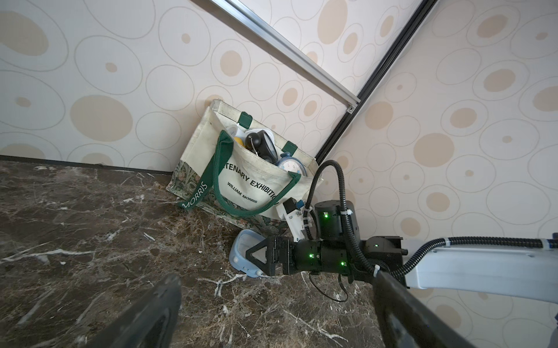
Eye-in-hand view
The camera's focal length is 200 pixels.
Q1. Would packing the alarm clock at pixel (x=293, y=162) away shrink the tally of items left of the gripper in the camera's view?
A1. no

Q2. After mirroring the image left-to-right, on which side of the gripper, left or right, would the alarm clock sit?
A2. left

